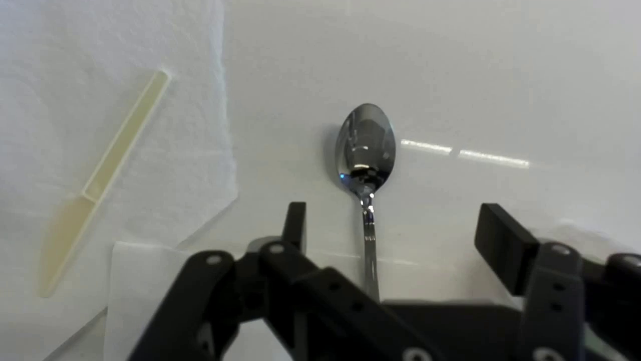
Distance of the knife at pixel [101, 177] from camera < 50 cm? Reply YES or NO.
YES

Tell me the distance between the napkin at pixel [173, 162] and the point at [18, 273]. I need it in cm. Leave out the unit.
11.1

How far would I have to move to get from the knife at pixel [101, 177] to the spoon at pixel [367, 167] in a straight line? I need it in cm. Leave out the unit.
15.0

